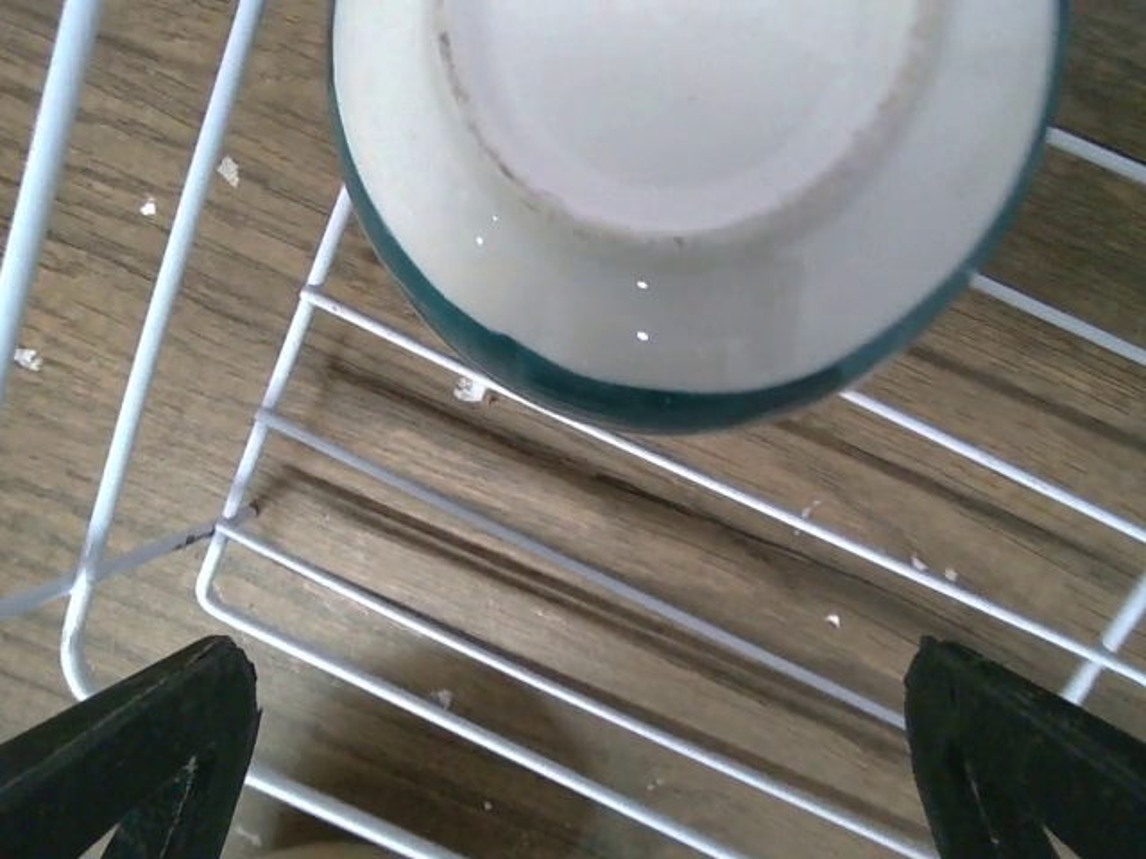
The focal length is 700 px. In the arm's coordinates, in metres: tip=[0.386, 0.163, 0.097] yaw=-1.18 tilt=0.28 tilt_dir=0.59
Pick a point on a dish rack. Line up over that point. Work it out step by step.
Dish rack: pixel (29, 215)
Where the gripper would land: (598, 514)
Offset right in the picture ~ -0.073 m
Offset up in the picture ~ 0.062 m
Picture right, in the arm's axes = (cos(yaw), sin(yaw)) = (cos(-1.18), sin(-1.18)) = (0.381, -0.925)
Picture up, in the arm's axes = (-sin(yaw), cos(yaw)) = (0.925, 0.381)
Move = offset right * picture right + offset up * picture up = -0.073 * (0.381, -0.925) + 0.062 * (0.925, 0.381) = (0.030, 0.091) m
New position = tip + move = (0.386, 0.163) + (0.030, 0.091) = (0.416, 0.254) m
Distance to move = sqrt(0.030**2 + 0.091**2) = 0.096 m
Lined up to begin with (within 0.02 m)? 0.096 >= 0.02, so no
